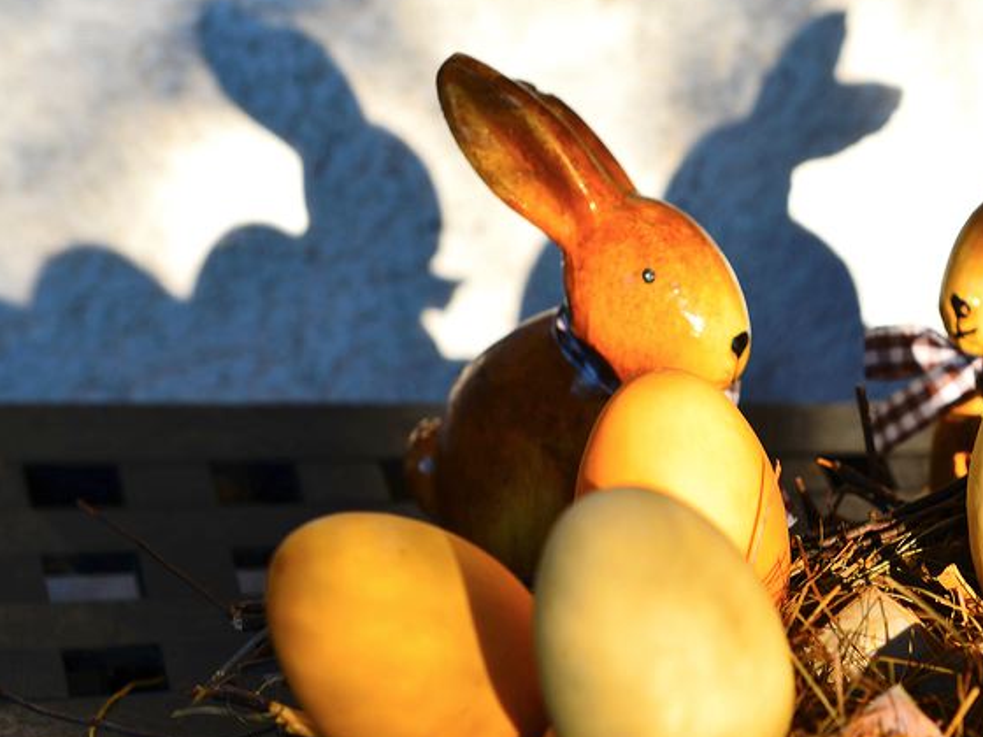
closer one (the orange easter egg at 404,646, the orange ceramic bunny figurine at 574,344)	The orange easter egg
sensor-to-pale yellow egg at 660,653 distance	37.6 centimeters
